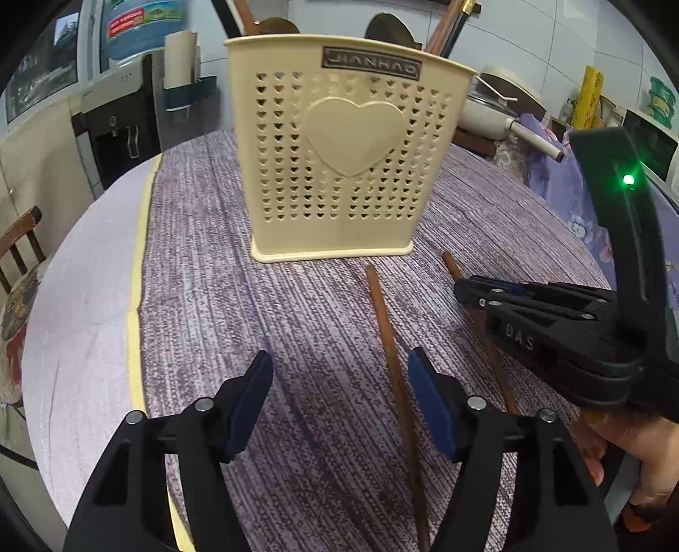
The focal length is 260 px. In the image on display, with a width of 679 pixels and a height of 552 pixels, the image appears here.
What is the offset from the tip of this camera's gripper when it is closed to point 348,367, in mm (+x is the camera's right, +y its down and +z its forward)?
(5, 12, 13)

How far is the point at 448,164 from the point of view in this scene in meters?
0.385

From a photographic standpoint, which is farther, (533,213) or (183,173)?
(533,213)

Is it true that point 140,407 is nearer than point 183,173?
Yes

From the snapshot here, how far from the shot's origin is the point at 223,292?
0.169 meters

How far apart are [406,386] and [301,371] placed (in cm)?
6.0

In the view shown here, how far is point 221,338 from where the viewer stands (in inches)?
5.75

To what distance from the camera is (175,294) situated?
16.1cm

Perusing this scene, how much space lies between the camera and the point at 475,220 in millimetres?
266

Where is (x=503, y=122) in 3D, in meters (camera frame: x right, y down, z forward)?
(0.469, -0.466, 0.529)

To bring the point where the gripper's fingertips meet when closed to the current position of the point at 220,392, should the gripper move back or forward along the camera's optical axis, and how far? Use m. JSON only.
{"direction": "back", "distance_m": 0.052}

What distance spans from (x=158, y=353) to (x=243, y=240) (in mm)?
114

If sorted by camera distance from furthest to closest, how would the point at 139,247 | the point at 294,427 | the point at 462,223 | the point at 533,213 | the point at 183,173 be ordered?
the point at 533,213 → the point at 183,173 → the point at 462,223 → the point at 139,247 → the point at 294,427

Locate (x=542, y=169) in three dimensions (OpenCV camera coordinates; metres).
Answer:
(0.599, -0.344, 0.540)

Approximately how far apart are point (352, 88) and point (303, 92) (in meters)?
0.025

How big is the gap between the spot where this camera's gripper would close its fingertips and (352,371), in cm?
2.0

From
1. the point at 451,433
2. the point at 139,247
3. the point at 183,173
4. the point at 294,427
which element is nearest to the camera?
the point at 451,433

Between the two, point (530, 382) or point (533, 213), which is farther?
point (533, 213)

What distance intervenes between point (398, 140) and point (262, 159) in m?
0.079

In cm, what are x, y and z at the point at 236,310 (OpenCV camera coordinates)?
(-6.8, 1.6, 16.1)

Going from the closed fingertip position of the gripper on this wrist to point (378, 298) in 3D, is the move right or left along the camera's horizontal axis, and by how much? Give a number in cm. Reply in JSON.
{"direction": "right", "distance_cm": 2.6}

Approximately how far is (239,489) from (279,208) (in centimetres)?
16.7

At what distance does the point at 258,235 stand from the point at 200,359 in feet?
0.306

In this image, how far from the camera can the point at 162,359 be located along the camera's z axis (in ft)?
0.425

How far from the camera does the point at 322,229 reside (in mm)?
181

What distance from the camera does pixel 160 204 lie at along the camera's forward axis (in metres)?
0.234

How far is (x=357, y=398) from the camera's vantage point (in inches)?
5.18
